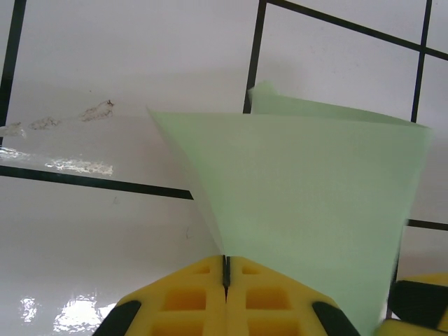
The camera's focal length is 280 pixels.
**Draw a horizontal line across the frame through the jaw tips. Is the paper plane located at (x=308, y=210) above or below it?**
above

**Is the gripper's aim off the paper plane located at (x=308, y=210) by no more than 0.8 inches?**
no

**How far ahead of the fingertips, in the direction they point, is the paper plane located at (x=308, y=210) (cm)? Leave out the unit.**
4.7

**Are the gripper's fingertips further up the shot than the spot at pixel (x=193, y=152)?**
no

